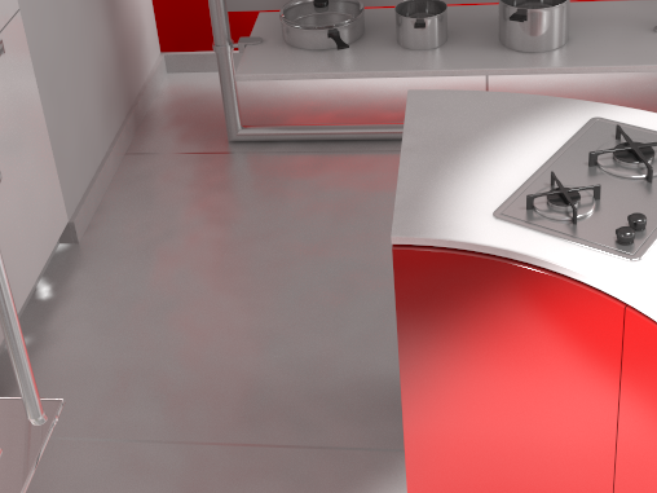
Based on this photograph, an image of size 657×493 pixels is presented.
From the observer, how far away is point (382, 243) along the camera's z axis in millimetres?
3732

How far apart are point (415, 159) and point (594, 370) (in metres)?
0.58

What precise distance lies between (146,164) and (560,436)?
2344 millimetres

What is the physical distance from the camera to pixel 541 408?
2326 mm

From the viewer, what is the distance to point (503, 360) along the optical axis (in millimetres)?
2312

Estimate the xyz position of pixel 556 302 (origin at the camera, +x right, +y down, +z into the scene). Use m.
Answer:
(0.42, 0.10, 2.15)

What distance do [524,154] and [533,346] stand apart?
0.42 m

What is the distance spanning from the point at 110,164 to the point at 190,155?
309 mm

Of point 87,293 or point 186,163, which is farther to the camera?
point 186,163

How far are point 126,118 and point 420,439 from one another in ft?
7.57

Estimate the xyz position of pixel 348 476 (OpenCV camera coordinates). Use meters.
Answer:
(0.05, 0.57, 2.92)

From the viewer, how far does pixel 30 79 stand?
3.47m

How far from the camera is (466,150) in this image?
2456mm

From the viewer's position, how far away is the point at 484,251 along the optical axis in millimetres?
2179

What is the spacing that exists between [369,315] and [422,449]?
0.94 metres

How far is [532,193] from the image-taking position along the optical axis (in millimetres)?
2290

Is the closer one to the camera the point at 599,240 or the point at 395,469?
the point at 599,240

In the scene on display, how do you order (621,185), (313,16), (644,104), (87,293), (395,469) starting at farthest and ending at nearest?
(644,104), (313,16), (87,293), (395,469), (621,185)

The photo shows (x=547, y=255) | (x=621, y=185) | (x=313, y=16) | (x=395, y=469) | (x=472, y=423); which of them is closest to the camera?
(x=547, y=255)

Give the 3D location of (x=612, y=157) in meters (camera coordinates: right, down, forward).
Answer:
(0.58, -0.18, 2.36)

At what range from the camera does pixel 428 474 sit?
2569 millimetres

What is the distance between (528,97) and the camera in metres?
2.63

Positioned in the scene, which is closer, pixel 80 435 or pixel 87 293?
pixel 80 435
